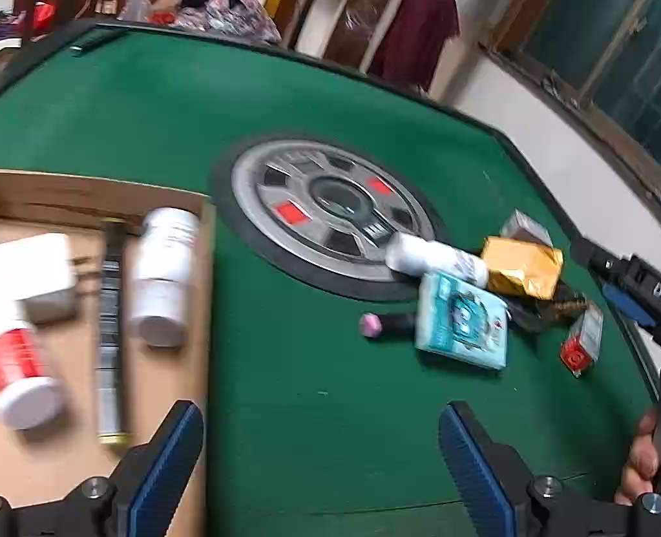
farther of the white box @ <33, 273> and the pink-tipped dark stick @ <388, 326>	pink-tipped dark stick
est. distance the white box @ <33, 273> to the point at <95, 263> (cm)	5.2
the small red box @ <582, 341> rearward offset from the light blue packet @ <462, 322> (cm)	5.1
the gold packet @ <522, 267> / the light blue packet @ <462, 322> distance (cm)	9.8
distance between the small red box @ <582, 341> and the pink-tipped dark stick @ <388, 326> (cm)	21.0
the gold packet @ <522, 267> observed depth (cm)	31.7
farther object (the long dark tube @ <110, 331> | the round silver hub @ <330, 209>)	round silver hub
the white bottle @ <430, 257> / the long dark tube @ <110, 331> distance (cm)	23.2
